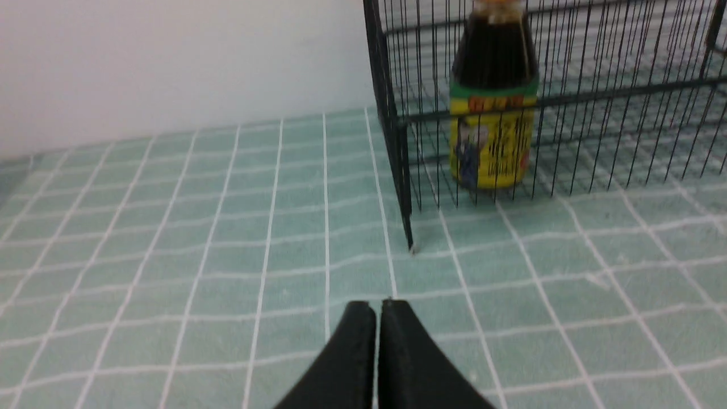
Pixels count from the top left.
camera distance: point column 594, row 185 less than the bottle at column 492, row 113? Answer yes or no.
No.
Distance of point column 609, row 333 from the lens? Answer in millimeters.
311 millimeters.
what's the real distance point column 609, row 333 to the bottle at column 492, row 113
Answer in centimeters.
15.5 centimeters.
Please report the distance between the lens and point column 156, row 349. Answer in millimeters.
326 millimeters.
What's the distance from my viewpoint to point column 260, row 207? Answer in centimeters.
44.7 centimeters.
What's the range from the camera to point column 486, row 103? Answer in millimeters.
337 millimeters.
